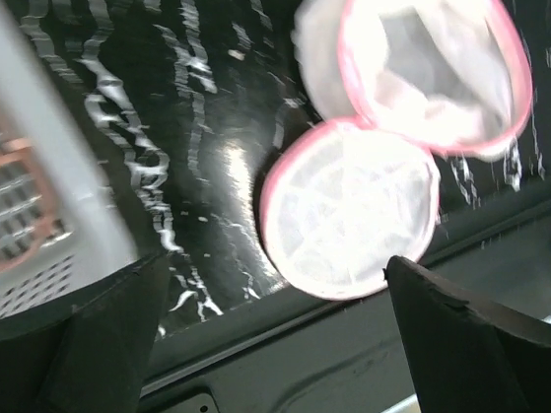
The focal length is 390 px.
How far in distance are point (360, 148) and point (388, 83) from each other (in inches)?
2.24

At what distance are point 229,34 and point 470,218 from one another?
29.0 cm

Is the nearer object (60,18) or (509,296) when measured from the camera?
(60,18)

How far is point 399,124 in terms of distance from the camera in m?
0.273

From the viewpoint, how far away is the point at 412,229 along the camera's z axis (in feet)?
1.132

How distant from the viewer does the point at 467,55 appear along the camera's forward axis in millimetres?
310

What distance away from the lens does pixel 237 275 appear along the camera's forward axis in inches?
12.72

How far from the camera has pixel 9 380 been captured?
6.3cm

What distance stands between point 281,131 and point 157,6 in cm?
13.0

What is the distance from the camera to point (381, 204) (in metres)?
0.340

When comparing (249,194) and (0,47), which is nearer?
(0,47)

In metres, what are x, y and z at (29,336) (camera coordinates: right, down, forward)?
(-0.045, 0.024, 0.070)

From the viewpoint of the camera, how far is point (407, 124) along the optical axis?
0.274 metres

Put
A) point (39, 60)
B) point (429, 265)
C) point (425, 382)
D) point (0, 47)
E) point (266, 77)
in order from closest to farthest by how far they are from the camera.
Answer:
point (425, 382) < point (0, 47) < point (39, 60) < point (266, 77) < point (429, 265)

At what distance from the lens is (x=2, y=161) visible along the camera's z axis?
261mm

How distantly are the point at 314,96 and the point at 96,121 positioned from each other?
0.556 feet

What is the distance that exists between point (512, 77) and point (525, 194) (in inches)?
6.28

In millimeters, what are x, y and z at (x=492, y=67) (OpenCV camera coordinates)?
(176, -113, 306)

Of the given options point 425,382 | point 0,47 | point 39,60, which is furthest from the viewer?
point 39,60

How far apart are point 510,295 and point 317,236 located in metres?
0.239

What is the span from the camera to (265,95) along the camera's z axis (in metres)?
0.313

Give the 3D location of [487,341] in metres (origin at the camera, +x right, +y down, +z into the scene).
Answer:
(0.042, 0.027, 0.075)
